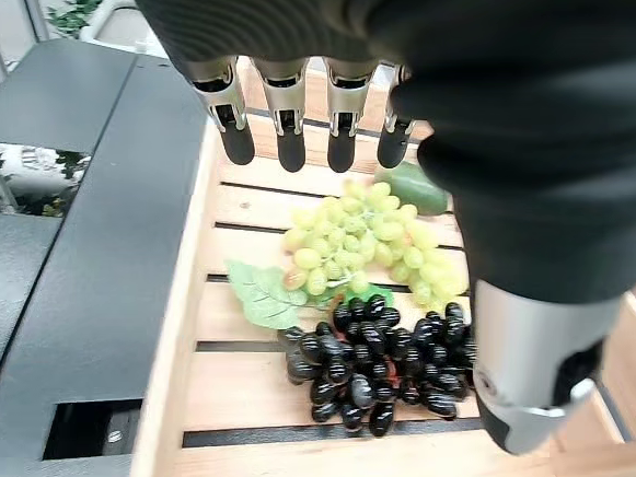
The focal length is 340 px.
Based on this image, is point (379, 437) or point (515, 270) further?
point (379, 437)

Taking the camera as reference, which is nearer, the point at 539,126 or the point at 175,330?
the point at 539,126

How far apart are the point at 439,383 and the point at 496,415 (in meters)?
0.188

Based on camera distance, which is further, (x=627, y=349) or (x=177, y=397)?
(x=627, y=349)

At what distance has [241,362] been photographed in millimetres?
251

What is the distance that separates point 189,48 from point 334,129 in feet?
0.315

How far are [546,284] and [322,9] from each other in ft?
0.211

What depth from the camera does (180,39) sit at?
0.272 ft

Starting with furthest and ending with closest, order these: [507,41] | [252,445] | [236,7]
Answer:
[252,445] > [236,7] > [507,41]

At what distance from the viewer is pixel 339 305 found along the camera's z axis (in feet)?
0.917

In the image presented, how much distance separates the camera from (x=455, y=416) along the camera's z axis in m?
0.256

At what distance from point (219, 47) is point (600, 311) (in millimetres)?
95

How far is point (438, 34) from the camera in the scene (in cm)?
5.1

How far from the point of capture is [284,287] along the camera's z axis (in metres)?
0.289

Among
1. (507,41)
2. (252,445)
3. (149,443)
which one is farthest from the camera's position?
(252,445)

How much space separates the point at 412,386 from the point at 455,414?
4.5 centimetres

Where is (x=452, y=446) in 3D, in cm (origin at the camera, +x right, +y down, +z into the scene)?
(10.1, 15.7, 24.4)

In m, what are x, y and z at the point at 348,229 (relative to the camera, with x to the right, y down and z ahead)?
(0.029, -0.009, 0.324)

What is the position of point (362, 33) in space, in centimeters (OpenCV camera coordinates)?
(0.8, -3.6, 6.3)

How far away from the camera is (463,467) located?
0.237 m

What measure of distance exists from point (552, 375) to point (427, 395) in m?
0.202

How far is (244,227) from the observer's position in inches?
13.42

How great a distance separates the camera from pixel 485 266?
6.8 centimetres
